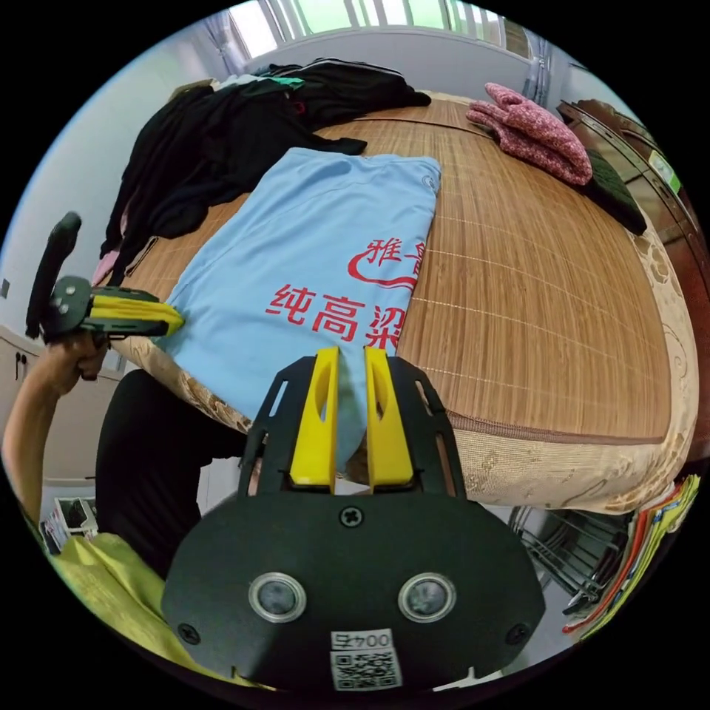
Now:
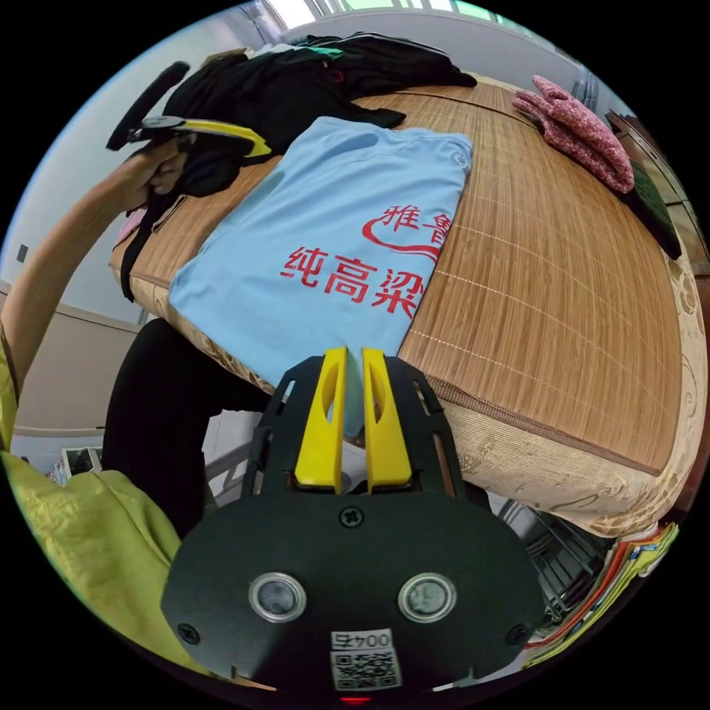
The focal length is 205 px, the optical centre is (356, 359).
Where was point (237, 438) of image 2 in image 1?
[228, 486]
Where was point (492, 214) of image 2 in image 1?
[460, 234]
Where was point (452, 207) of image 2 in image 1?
[426, 233]
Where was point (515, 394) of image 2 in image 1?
[508, 407]
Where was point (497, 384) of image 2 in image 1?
[490, 402]
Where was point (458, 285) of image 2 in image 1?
[437, 309]
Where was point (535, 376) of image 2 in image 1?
[525, 386]
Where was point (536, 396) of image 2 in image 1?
[529, 405]
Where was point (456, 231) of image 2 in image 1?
[429, 256]
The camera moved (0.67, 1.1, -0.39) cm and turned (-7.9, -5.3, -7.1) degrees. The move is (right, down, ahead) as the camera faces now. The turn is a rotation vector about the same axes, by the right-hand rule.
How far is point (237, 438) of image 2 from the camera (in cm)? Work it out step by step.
In image 1: (228, 486)
Lens distortion: too large to triangulate
Depth by eye ≈ 96.9 cm
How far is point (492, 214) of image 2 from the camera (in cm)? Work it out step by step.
In image 1: (460, 234)
Lens distortion: too large to triangulate
Depth by eye ≈ 20.8 cm
